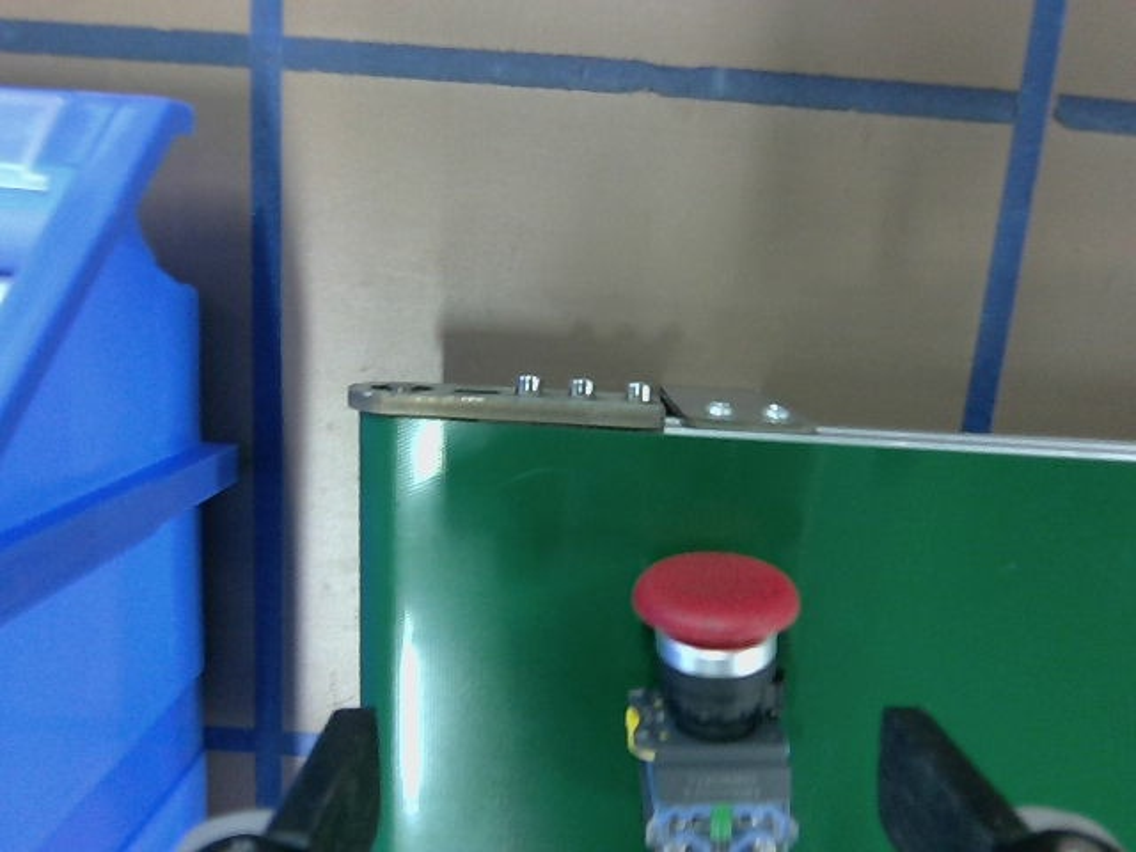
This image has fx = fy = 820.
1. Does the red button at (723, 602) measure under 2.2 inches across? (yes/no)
yes
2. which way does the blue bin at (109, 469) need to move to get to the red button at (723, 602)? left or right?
right
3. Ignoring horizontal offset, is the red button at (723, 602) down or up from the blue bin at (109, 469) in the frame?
down
